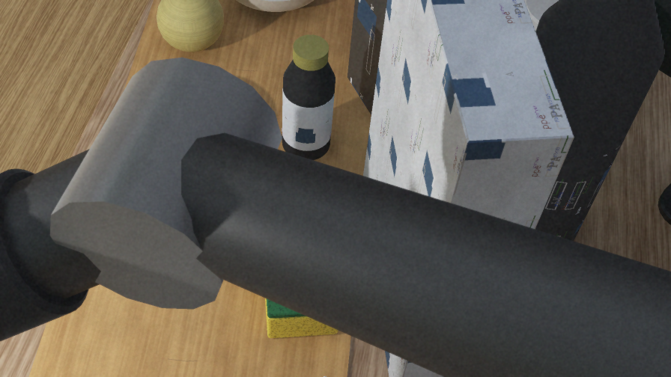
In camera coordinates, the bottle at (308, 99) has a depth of 76 centimetres.
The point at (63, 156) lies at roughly 177 centimetres from the camera.
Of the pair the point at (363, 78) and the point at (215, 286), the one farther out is the point at (363, 78).
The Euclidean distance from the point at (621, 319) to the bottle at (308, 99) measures 52 centimetres.
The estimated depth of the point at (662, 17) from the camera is 79 centimetres.
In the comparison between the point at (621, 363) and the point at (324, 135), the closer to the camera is the point at (621, 363).
